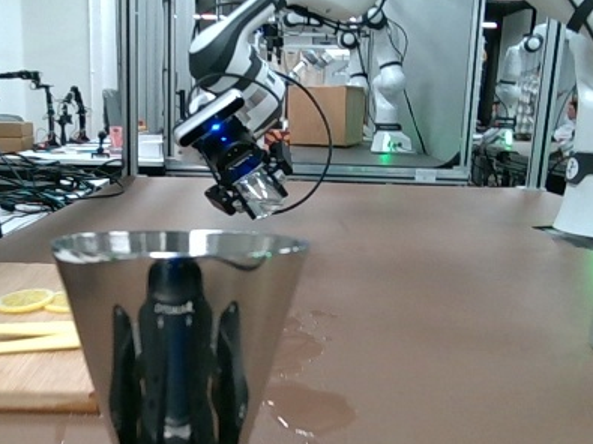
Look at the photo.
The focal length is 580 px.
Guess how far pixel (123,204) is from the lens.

Its depth is about 121.1 cm.

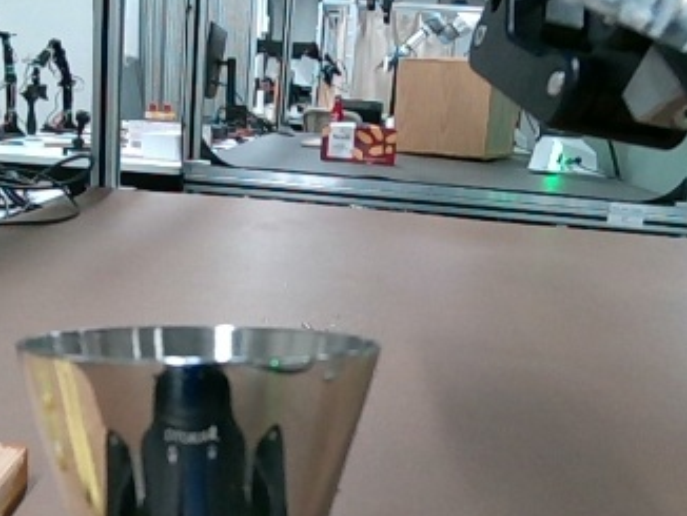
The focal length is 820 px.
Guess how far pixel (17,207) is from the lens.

Its depth is about 111.3 cm.

